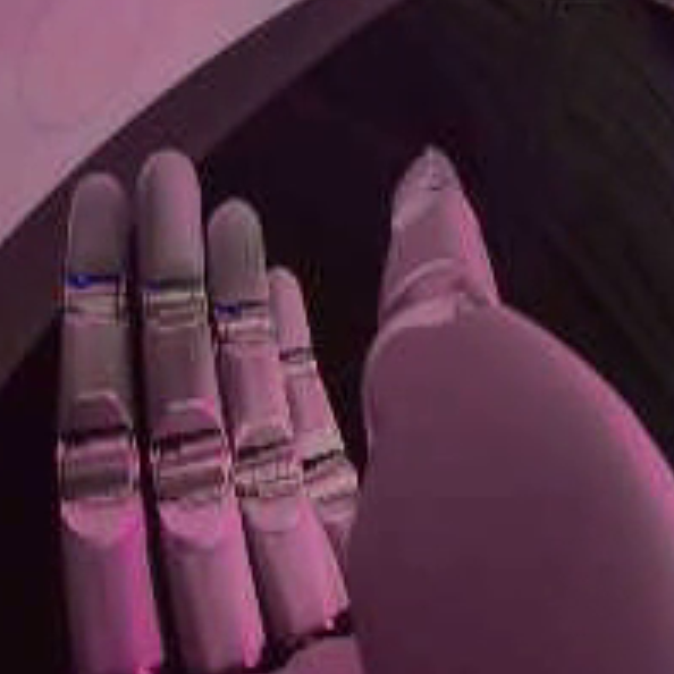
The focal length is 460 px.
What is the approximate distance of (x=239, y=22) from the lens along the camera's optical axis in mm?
249

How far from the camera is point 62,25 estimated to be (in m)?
0.14

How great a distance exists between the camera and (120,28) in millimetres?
173

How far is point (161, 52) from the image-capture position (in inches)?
8.19

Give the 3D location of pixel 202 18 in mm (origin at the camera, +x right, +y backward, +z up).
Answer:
(-74, -217, 132)

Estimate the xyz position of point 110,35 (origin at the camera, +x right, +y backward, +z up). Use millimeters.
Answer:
(-99, -170, 100)

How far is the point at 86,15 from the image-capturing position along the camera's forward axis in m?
0.15

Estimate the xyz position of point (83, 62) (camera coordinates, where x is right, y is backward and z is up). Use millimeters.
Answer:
(-108, -166, 90)

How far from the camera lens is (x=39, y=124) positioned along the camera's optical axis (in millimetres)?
164

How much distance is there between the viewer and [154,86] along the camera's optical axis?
221mm

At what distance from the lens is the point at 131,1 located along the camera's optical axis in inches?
6.58

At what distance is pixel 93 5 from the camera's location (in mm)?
151
